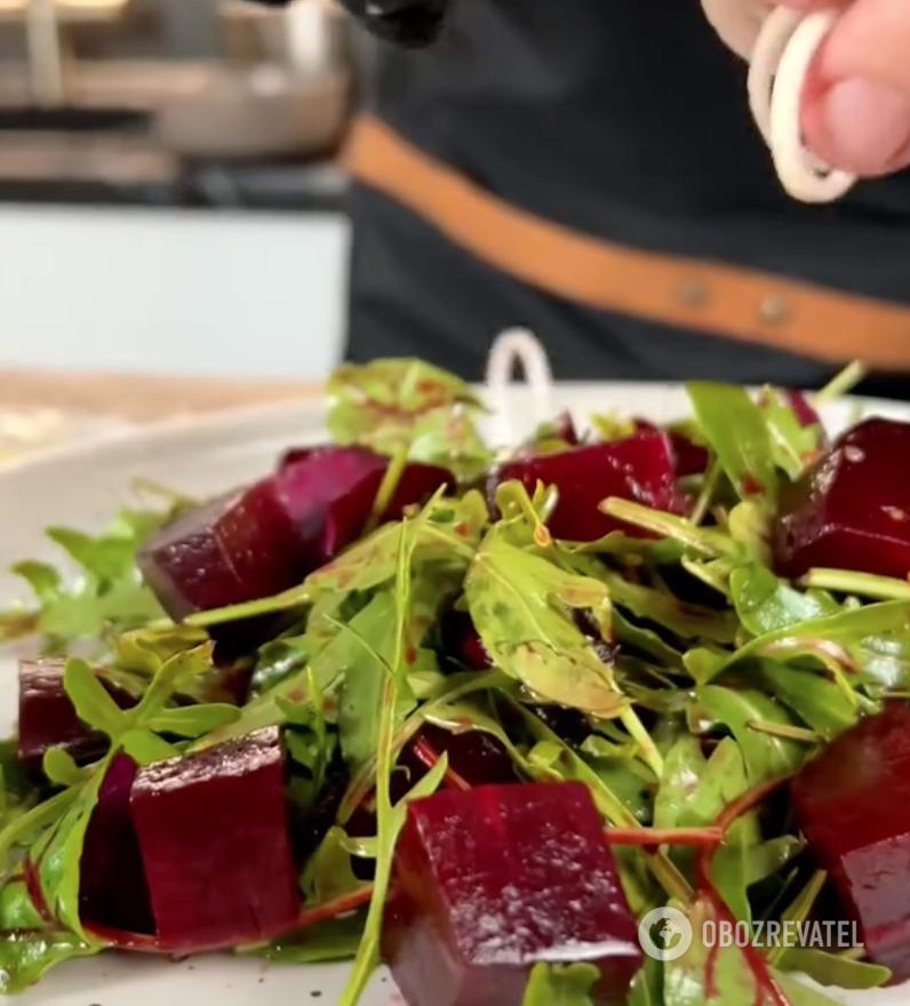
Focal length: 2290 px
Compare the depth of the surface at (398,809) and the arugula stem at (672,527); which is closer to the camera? The surface at (398,809).
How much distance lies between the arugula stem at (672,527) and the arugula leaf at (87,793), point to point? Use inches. 3.2 inches.
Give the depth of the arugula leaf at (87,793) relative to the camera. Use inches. 10.8 inches.
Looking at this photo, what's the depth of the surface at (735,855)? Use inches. 10.4 inches.
